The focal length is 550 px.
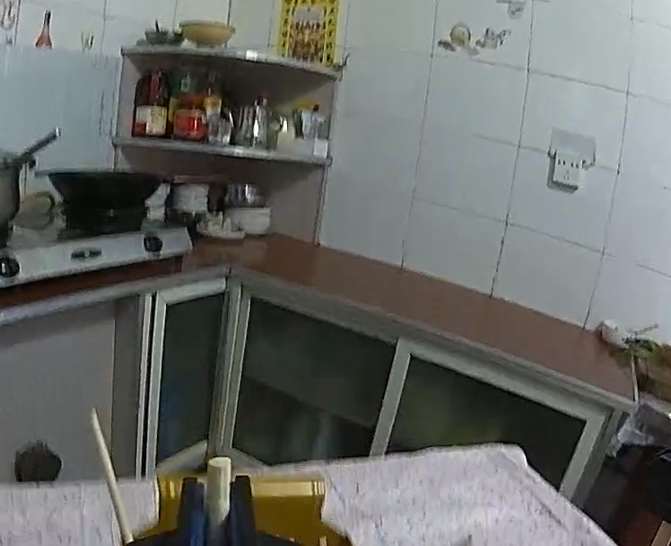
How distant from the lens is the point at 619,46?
149.5 centimetres

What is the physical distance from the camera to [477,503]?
0.63m

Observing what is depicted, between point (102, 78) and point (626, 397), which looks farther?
point (102, 78)

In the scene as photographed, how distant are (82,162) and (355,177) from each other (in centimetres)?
93.7

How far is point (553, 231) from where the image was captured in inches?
66.04

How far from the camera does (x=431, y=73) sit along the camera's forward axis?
5.892 feet

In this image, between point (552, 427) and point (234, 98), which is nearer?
point (552, 427)

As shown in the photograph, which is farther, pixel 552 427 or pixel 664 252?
pixel 664 252

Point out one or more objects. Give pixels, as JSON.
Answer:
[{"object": "chopstick", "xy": [110, 475]}]

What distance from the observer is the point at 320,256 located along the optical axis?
187.1 cm

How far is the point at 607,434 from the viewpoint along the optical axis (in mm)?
1088

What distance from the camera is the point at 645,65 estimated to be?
4.811 ft

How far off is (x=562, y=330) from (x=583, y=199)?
0.41 meters

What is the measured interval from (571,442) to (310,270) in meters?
0.87

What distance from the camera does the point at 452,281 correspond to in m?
1.86

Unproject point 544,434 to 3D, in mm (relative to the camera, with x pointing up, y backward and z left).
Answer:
(-347, -1189, -498)

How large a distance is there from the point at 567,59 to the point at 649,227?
1.853 ft

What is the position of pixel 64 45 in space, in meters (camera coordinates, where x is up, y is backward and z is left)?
(0.751, -1.494, 0.798)
